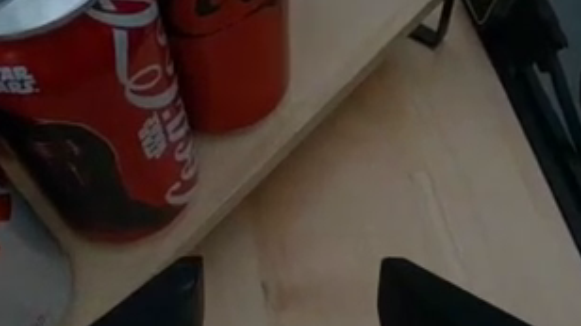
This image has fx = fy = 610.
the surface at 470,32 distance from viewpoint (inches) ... 14.6
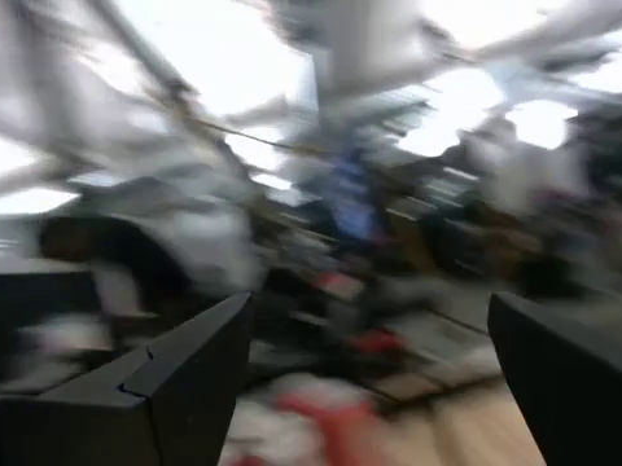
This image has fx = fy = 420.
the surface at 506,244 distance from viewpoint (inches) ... 141.1
